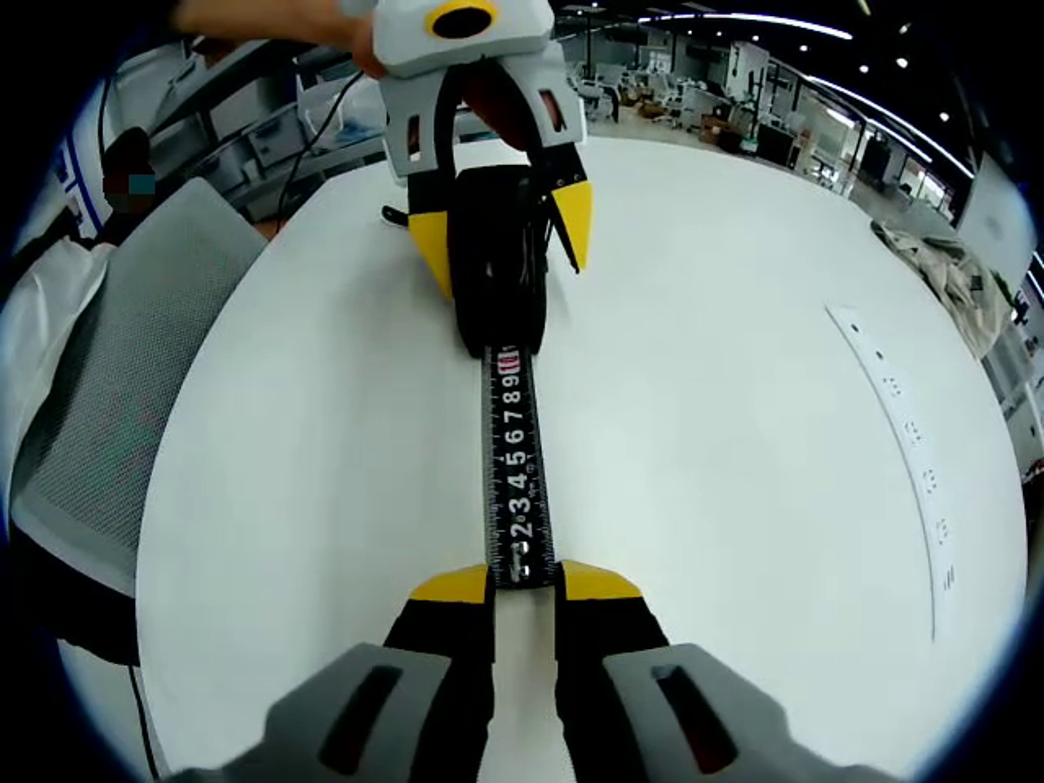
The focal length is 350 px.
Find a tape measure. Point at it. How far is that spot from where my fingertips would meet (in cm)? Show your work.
Where the fingertips would meet: at (538, 560), depth ~ 12.5 cm
Tape measure: at (519, 545), depth ~ 11.8 cm
Forward = object depth - fingertip depth = 11.8 - 12.5 = -0.7 cm
Right of the fingertips ~ -0.7 cm
Down from the fingertips ~ -1.0 cm
Total distance = sqrt(forward**2 + right**2 + down**2) = sqrt((-0.7)**2 + (-0.7)**2 + (-1.0)**2) = 1.4 cm
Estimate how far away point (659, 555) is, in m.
0.13
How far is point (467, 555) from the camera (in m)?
0.13
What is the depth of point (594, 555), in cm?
12.8
